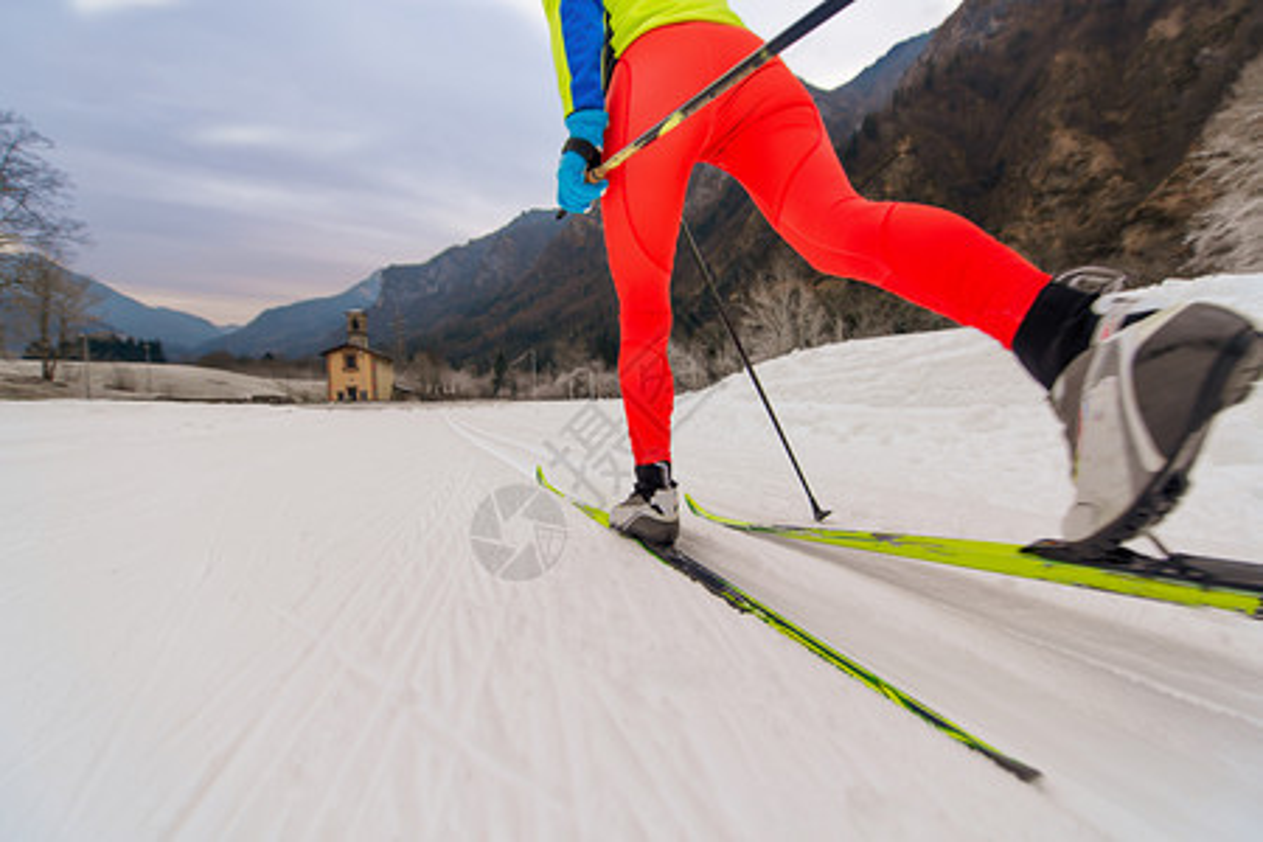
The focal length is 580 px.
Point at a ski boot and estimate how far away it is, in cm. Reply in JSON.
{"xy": [649, 506], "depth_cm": 108.8}
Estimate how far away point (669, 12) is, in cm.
107.9
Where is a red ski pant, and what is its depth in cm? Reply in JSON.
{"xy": [787, 197], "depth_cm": 106.5}
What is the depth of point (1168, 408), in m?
0.650
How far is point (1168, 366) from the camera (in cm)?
64.8
